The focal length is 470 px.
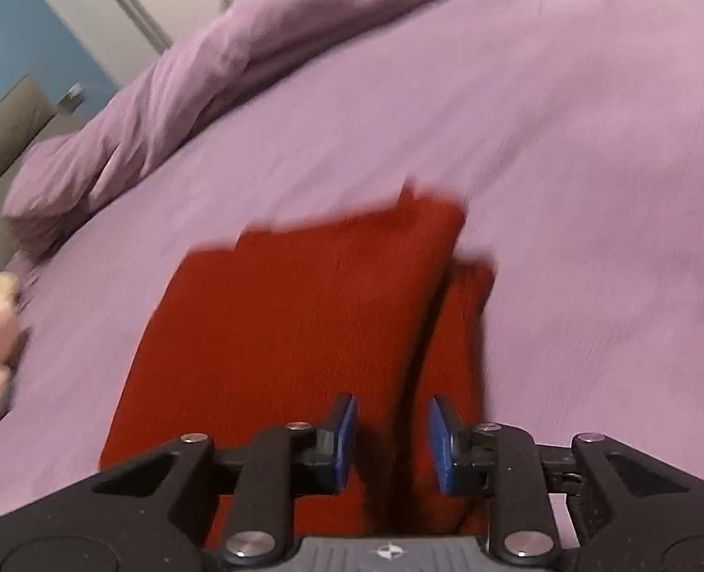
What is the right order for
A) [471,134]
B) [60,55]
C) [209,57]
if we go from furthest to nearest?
[60,55] → [209,57] → [471,134]

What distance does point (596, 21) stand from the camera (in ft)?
1.170

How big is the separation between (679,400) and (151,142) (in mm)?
1022

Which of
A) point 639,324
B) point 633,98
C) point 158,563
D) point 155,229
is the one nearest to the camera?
point 158,563

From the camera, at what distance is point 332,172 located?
442mm

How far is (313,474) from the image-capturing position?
0.302 feet

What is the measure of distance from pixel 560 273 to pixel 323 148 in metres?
0.331

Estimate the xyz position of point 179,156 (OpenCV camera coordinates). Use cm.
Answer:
(-35.3, -26.1, 88.6)

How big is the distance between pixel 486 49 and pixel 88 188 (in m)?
0.993

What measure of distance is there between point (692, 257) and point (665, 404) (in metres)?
0.079

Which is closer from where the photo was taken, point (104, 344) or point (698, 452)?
point (698, 452)

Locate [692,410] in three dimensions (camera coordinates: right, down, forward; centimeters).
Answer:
(13.4, 5.0, 14.6)

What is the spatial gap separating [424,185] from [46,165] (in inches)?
45.45

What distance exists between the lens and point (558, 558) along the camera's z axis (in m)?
0.051

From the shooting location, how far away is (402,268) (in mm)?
211

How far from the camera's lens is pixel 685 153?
0.220 meters

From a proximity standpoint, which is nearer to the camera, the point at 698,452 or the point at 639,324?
the point at 698,452

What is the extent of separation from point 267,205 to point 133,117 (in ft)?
2.198

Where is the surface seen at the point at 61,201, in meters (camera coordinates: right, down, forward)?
(-0.741, -0.215, 1.019)

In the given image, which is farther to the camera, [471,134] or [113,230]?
[113,230]

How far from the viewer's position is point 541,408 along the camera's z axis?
0.625ft

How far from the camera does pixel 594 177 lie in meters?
0.253

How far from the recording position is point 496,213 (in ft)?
0.930
